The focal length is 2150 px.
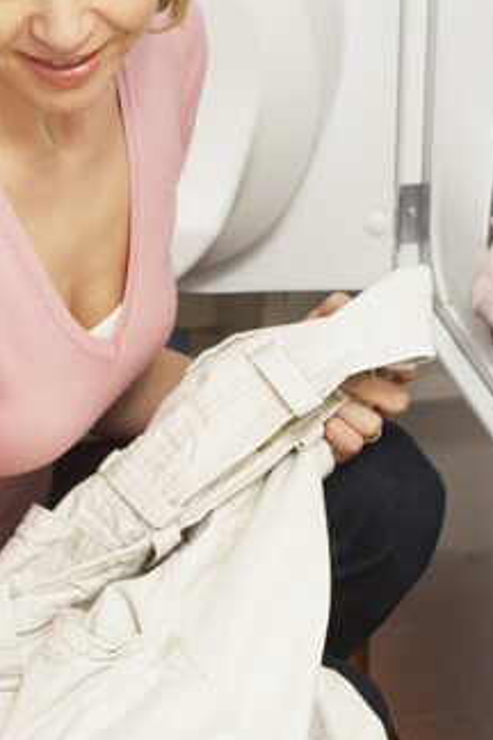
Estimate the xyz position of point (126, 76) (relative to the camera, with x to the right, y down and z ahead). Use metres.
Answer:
(-0.10, -0.24, 1.78)

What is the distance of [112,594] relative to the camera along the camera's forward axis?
1664mm

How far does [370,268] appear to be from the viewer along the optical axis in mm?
2238

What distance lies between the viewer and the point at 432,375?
8.09 ft

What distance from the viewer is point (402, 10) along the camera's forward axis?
2160 mm

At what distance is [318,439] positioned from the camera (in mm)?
1749

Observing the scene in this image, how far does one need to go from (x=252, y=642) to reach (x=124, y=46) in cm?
45

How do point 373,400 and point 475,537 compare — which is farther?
point 475,537

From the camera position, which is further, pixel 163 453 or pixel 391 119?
pixel 391 119

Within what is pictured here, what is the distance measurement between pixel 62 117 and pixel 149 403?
13.1 inches

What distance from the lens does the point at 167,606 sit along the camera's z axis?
1654mm

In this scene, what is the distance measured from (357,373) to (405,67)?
53 centimetres

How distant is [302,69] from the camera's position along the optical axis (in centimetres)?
212

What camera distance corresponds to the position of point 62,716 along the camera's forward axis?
159 cm

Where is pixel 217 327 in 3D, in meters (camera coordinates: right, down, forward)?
(-0.03, -0.05, 2.62)

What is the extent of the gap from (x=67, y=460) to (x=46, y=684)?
357 mm

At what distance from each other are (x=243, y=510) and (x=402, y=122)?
623 mm

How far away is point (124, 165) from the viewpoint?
5.77ft

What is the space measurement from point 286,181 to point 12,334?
0.63m

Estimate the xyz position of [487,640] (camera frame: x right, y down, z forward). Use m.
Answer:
(0.24, 0.27, 2.10)

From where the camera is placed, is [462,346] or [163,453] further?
[462,346]
